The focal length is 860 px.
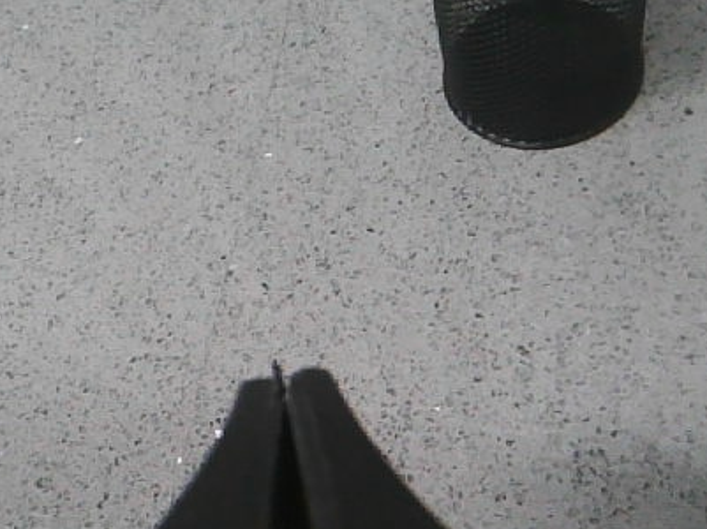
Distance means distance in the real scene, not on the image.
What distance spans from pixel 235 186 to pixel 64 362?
10.4 centimetres

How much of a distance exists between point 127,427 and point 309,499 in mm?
269

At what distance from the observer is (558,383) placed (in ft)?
1.031

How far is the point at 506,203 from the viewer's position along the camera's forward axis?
1.151 feet

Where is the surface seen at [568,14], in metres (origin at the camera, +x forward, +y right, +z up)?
(0.290, 0.071, 0.083)

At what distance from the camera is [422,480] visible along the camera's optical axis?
0.308m

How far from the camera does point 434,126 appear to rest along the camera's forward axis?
0.375 metres

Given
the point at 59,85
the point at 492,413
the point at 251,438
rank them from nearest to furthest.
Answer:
the point at 251,438 → the point at 492,413 → the point at 59,85

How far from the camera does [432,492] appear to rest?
12.02 inches

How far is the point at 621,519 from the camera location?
29.1 cm

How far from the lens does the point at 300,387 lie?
10.9cm

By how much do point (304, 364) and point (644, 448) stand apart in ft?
0.400

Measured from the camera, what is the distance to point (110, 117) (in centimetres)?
41.4

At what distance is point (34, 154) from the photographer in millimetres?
412

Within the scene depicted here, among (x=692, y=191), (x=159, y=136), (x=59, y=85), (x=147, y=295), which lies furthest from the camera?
(x=59, y=85)

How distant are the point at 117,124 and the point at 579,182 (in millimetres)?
216

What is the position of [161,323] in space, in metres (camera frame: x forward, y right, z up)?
(0.355, -0.080, -0.025)

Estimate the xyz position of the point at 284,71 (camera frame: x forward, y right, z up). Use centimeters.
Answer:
(40.6, -3.3, 9.2)

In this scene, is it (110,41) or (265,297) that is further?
(110,41)

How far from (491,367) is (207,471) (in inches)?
9.56

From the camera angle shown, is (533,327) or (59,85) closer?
(533,327)

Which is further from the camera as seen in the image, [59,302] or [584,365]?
[59,302]

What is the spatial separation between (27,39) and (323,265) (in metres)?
0.226
